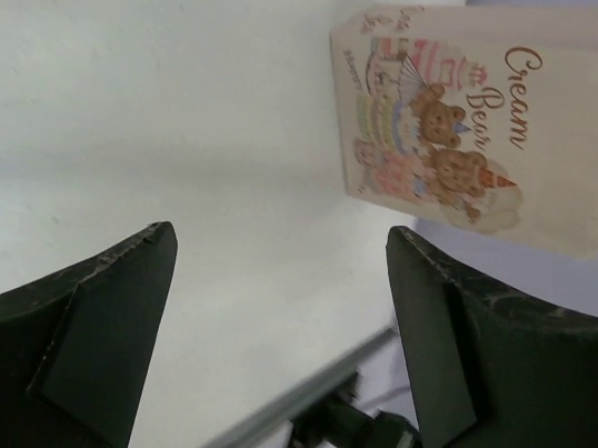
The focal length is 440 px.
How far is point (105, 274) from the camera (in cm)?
9.8
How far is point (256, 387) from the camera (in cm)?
48.9
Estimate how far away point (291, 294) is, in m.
0.504
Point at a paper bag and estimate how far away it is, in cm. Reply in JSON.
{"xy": [489, 120], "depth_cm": 38.5}
